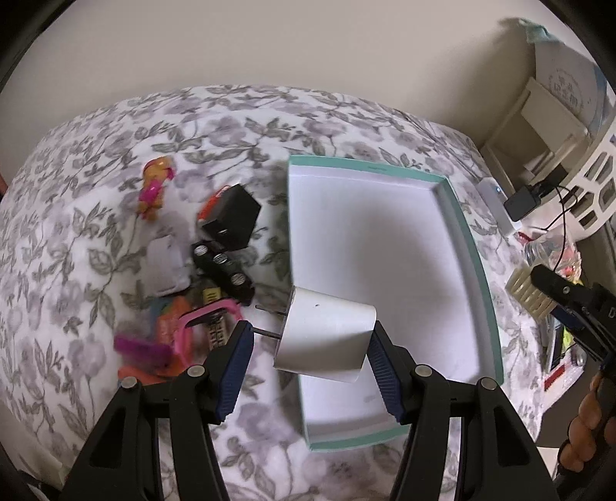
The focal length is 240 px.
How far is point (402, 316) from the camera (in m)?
0.222
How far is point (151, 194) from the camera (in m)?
0.210
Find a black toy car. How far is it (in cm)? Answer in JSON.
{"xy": [223, 269], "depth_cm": 18.5}
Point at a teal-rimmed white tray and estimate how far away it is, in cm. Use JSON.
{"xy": [472, 246], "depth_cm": 24.8}
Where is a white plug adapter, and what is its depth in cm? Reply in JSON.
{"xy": [325, 337], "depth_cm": 10.3}
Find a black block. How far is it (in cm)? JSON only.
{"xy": [231, 221], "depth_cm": 19.8}
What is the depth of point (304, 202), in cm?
26.1
